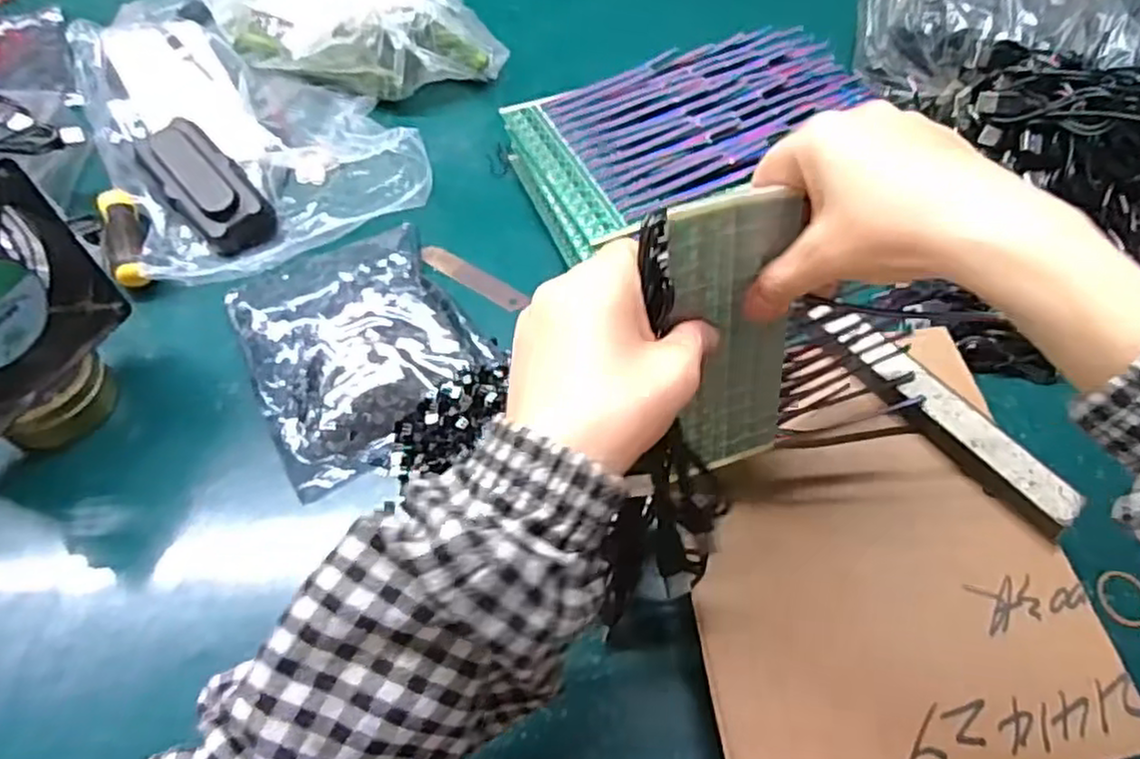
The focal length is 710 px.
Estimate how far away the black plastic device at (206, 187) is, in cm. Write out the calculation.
Edges: (150, 133), (265, 245)
Physical size: about 11.5 cm
Apparent size = sqrt((265 - 150)^2 + (245 - 133)^2) = 161 px
Depth = focal length * physical size / apparent size = 710 * 11.5 / 161 = 50.7 cm
